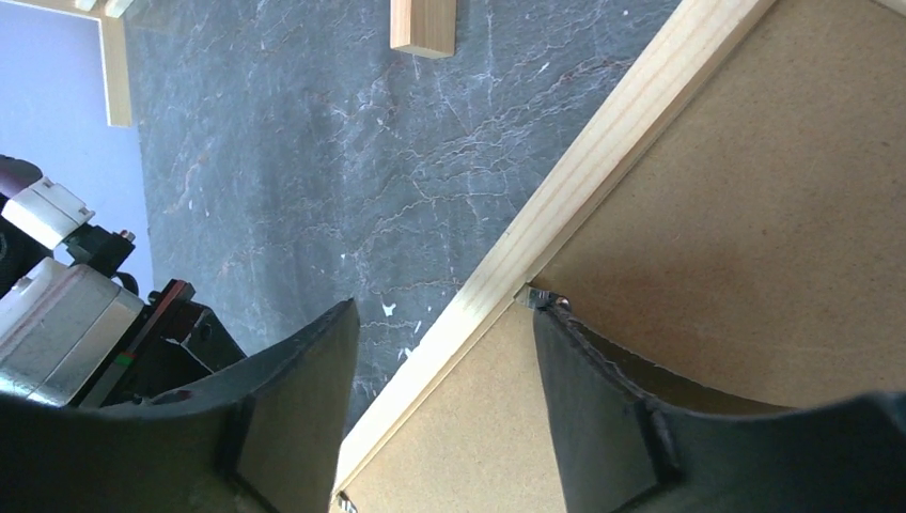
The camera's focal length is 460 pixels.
Measured at the fingertips, my distance to the wood strip at [417, 29] is 4 inches.
